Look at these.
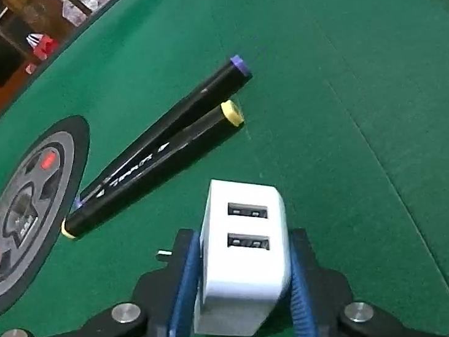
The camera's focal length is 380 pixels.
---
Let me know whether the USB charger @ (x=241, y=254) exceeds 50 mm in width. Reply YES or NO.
NO.
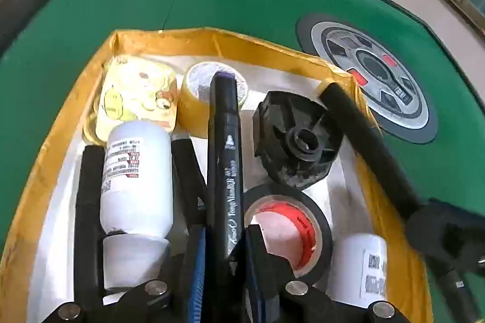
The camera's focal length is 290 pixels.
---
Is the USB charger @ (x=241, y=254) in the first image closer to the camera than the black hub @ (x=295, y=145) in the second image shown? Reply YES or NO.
YES.
